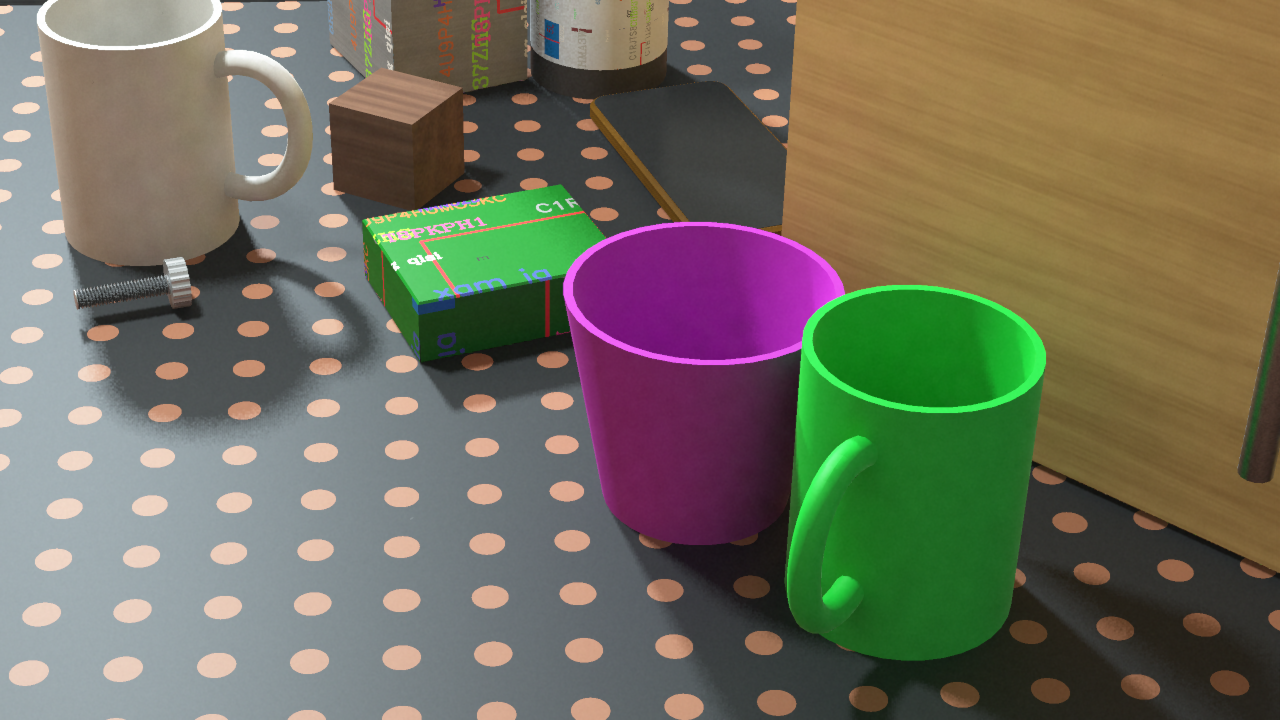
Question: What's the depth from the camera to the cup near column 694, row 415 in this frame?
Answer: approximately 68.8 cm

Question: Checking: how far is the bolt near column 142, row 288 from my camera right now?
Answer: approximately 83.8 cm

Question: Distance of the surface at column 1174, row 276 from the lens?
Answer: approximately 69.9 cm

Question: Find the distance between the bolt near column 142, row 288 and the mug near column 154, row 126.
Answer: approximately 6.3 cm

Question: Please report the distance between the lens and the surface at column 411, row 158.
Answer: approximately 90.5 cm

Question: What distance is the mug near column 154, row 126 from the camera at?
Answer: approximately 84.4 cm

